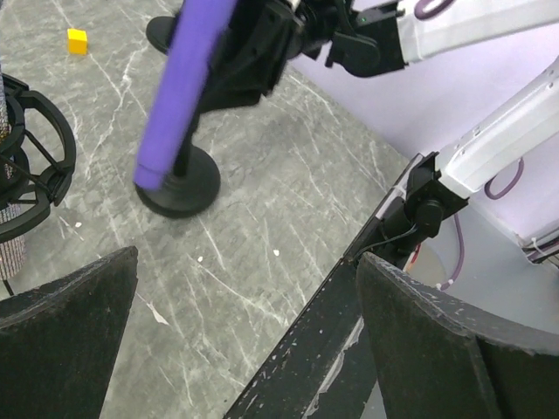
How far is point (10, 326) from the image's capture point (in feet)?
0.24

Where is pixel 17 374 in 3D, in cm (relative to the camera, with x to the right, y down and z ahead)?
(-5.4, 3.4, 7.4)

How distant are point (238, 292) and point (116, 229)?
6.30 inches

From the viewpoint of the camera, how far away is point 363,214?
2.074ft

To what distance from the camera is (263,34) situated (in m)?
0.33

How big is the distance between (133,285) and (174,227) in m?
0.33

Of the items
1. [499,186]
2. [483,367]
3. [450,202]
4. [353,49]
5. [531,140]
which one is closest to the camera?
[483,367]

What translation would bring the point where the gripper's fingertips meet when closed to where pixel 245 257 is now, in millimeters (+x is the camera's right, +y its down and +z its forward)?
(-30, 44, 332)

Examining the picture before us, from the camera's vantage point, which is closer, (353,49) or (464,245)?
(353,49)

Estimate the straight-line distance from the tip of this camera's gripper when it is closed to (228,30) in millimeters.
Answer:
225

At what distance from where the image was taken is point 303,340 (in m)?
0.45

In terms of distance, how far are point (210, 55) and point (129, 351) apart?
0.28 metres

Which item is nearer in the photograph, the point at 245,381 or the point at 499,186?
the point at 245,381

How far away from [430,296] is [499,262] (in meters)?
0.72

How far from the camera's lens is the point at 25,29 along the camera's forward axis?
55.3 cm

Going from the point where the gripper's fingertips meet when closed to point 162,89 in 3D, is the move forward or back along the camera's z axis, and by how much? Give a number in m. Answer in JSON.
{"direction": "forward", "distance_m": 0.154}

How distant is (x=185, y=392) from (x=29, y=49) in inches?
20.73

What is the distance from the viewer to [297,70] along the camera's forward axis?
826mm

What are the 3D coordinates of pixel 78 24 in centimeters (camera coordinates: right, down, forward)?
(-33.7, -30.9, 61.2)

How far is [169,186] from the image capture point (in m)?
0.46

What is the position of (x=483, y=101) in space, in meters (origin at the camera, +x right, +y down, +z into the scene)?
(0.380, -0.201, 0.718)

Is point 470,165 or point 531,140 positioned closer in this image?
point 531,140

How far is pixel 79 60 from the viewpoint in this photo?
56.2 cm

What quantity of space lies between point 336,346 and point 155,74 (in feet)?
1.65

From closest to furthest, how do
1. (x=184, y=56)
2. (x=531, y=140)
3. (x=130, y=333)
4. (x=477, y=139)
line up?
(x=184, y=56), (x=130, y=333), (x=531, y=140), (x=477, y=139)

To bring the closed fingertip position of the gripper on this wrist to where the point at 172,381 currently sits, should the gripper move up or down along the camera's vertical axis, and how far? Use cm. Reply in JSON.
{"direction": "down", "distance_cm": 14.9}

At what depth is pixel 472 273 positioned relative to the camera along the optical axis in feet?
2.15
